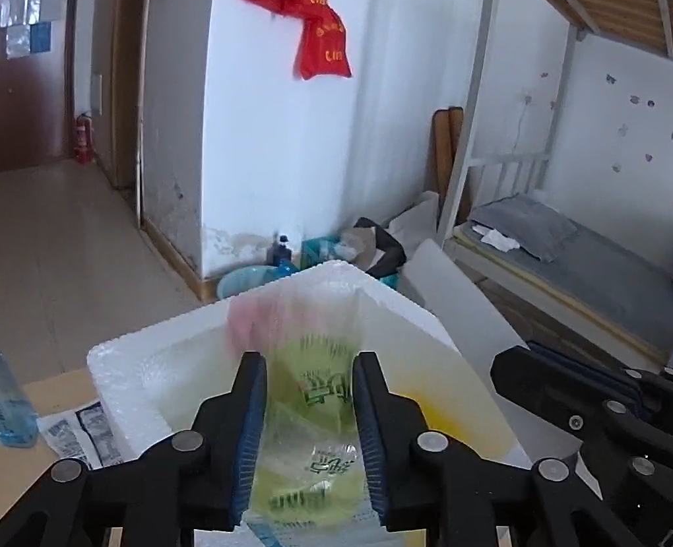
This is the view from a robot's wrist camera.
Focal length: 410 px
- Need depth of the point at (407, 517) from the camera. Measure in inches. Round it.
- 3 in
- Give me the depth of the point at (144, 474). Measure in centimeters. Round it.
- 7 cm
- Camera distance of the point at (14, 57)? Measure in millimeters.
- 2236 mm
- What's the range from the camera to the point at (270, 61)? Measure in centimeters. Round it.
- 133 cm
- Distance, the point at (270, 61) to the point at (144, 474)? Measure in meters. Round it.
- 1.52 m
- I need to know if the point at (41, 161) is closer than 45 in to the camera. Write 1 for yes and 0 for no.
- 0
